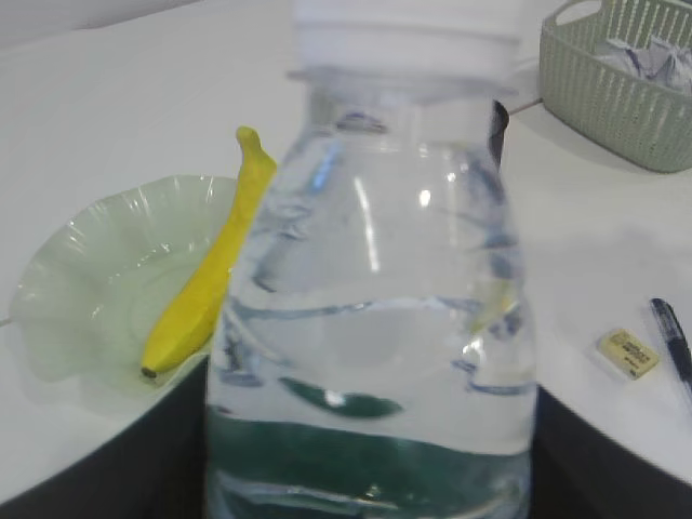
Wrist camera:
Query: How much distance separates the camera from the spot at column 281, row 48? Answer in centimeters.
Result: 77.2 centimeters
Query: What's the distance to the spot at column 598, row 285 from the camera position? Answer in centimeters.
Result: 42.7 centimeters
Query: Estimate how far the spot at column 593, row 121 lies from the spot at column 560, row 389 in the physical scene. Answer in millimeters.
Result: 301 millimeters
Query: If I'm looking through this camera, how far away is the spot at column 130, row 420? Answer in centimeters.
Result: 37.8 centimeters
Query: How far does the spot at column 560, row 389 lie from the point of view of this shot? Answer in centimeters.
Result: 36.7 centimeters
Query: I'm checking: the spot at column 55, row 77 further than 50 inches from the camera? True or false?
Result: false
